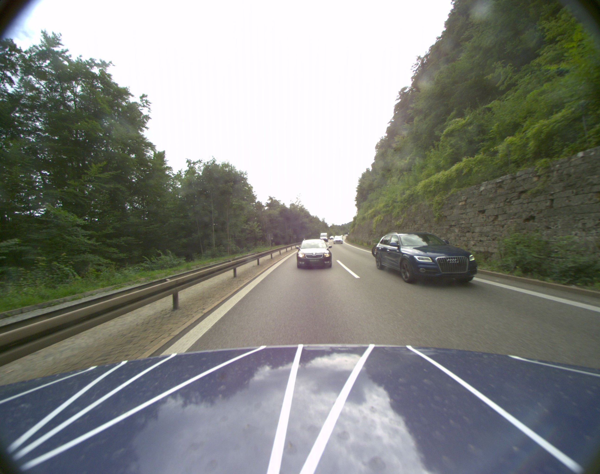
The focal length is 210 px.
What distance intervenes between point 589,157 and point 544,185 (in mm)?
1161

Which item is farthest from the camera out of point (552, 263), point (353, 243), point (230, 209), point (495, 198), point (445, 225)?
point (353, 243)

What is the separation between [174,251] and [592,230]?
29213mm

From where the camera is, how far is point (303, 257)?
11.7 metres

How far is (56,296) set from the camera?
8.45 metres

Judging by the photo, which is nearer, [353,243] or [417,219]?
[417,219]

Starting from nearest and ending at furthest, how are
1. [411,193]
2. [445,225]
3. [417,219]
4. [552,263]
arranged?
[552,263] → [445,225] → [417,219] → [411,193]

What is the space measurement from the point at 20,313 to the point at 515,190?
18196mm

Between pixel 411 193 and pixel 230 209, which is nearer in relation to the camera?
pixel 411 193

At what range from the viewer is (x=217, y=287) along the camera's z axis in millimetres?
8020

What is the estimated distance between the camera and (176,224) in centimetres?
2768

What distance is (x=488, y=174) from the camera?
9.96 m

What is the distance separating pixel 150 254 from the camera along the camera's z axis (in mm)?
21969

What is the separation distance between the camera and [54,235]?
1453 centimetres

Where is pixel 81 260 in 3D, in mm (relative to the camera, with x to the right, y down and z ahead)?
(-14185, 1363, 13622)

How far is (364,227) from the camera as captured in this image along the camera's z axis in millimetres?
35464

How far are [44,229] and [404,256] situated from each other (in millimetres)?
21948

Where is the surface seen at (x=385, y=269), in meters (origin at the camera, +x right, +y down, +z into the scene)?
(3.44, 1.23, 8.56)

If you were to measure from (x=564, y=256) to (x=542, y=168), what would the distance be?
3.55 metres

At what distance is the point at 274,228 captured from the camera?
54.9m

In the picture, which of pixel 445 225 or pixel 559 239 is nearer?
pixel 559 239

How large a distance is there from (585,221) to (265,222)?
47.8 meters

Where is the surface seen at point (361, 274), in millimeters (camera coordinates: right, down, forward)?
(2612, 1514, 9100)
